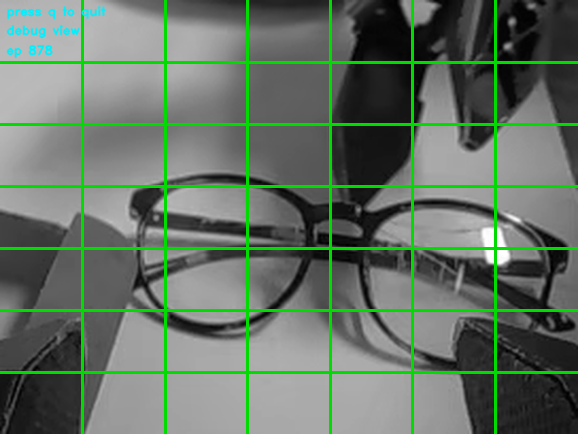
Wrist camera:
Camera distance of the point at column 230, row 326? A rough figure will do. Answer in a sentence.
From the lens, the point at column 230, row 326 is about 23cm away.
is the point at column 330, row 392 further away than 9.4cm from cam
yes
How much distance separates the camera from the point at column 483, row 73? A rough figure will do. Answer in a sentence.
The point at column 483, row 73 appears at a camera distance of 22cm.
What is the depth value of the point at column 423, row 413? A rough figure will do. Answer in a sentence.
The distance from the camera to the point at column 423, row 413 is 21cm.
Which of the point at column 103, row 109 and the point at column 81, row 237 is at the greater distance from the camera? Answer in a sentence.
Measured from the camera, the farther of the point at column 103, row 109 and the point at column 81, row 237 is the point at column 103, row 109.
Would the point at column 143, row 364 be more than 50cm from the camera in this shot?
no
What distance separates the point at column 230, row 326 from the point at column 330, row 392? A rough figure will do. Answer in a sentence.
Measured in 3D, the distance from the point at column 230, row 326 to the point at column 330, row 392 is 3cm.
